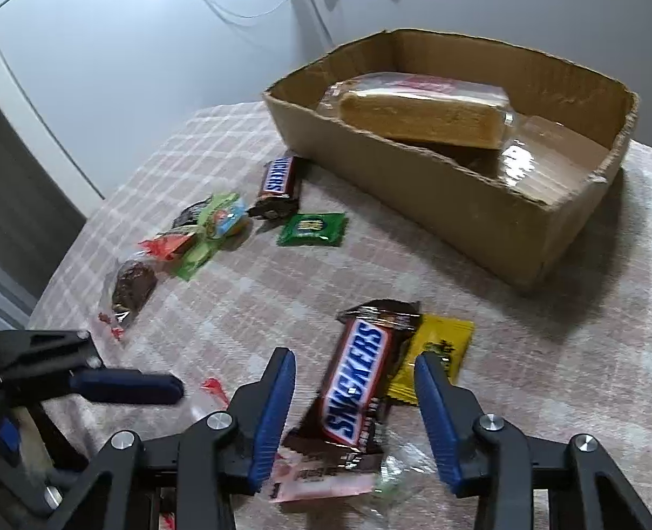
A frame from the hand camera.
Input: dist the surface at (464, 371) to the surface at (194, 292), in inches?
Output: Around 7 inches.
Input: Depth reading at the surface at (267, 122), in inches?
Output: Around 14 inches.
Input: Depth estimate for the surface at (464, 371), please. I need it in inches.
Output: Around 5 inches.
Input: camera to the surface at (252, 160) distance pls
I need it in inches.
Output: Around 12 inches.
